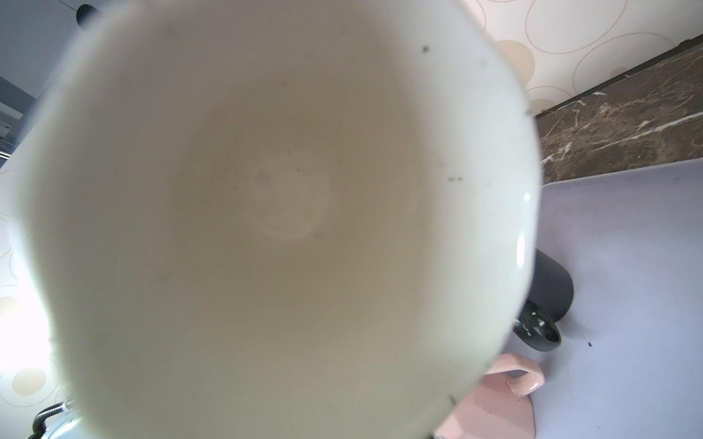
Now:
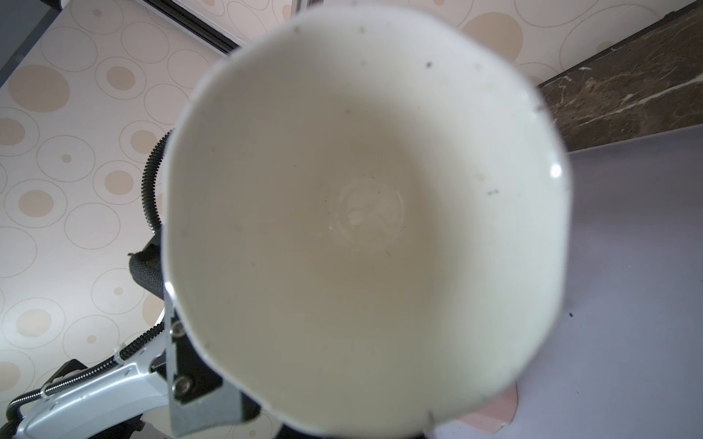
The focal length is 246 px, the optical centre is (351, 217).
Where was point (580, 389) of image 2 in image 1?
[601, 424]
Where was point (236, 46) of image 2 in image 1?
hidden
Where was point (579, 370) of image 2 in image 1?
[599, 403]
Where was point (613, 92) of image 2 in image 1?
[628, 118]
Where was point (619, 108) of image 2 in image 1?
[635, 134]
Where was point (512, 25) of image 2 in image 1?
[524, 52]
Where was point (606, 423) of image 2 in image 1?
out of view
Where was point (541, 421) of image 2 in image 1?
out of view
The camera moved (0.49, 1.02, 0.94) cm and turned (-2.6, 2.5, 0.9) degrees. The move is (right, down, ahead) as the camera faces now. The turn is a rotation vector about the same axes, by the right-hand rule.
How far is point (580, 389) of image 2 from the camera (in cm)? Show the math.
Same point in image 1: (601, 424)
Lens distortion: small, but non-square pixels can throw off triangulation
Depth by eye ≈ 21.2 cm
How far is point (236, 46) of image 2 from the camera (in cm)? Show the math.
Same point in image 1: hidden, so can't triangulate
Depth by eye ≈ 67.9 cm
